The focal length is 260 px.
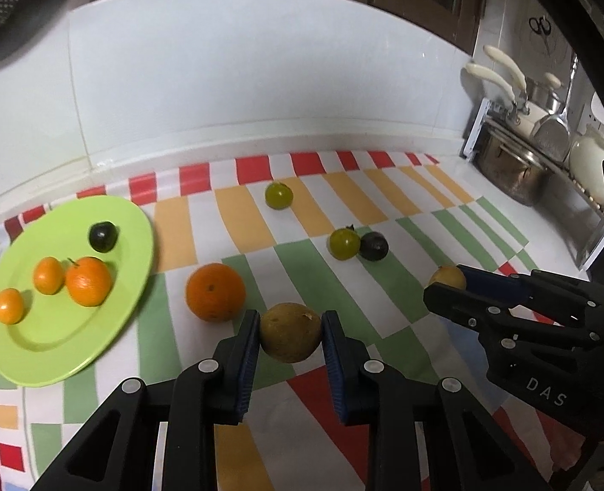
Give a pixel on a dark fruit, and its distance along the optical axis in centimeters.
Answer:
[373,246], 22.2 centimeters

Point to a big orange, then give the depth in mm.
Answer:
(215,291), 155 mm

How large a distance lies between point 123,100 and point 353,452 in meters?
0.370

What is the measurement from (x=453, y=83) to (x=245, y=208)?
1.556 feet

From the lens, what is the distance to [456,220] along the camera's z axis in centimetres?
31.1

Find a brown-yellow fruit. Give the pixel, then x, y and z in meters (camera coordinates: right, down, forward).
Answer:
(291,331), at (-0.004, 0.035, 0.102)

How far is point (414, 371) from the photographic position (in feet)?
0.526

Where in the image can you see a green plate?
(30, 345)

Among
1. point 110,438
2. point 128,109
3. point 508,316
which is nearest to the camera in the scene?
point 110,438

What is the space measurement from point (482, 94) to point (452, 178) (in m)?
0.293

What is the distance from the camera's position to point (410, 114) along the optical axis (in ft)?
1.313

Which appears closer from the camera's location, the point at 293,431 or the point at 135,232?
the point at 293,431

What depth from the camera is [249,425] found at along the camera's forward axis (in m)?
0.125

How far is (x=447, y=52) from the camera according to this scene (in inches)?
12.73

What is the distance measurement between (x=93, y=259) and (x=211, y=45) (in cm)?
24.3

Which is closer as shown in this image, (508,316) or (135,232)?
(508,316)

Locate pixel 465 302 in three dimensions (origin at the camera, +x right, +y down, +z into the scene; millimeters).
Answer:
(89, 30, 119)

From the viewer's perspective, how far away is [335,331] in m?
0.101

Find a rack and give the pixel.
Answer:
(554, 166)

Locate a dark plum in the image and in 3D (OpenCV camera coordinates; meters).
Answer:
(102, 236), at (-0.176, -0.009, 0.182)

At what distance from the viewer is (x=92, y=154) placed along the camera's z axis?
8.64 inches

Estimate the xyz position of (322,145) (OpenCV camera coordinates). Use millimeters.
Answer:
(29, -142, 351)

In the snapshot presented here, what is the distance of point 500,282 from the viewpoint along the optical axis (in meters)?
0.129
